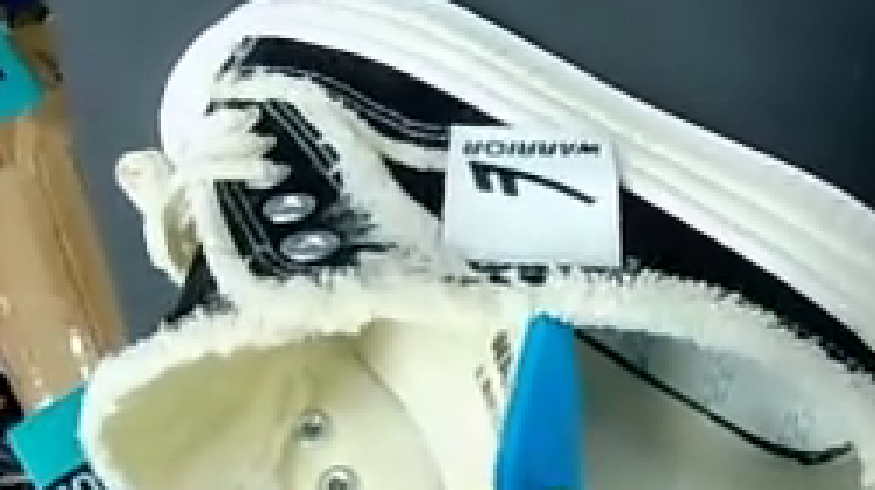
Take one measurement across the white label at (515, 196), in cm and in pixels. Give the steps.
Actual span ≈ 3.4 cm
Opposite edges: (445, 194), (617, 199)
Span in pixels = √((617 − 445)² + (199 − 194)²) = 172 px
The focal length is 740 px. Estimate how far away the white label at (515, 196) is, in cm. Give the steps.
Depth = focal length × actual span ÷ span in pixels = 740 × 3.4 ÷ 172 = 14.6 cm
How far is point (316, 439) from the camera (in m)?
0.179
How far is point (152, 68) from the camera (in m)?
0.350
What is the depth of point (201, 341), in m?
0.120
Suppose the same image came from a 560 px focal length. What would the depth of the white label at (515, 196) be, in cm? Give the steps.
Depth = focal length × actual span ÷ span in pixels = 560 × 3.4 ÷ 172 = 11.1 cm
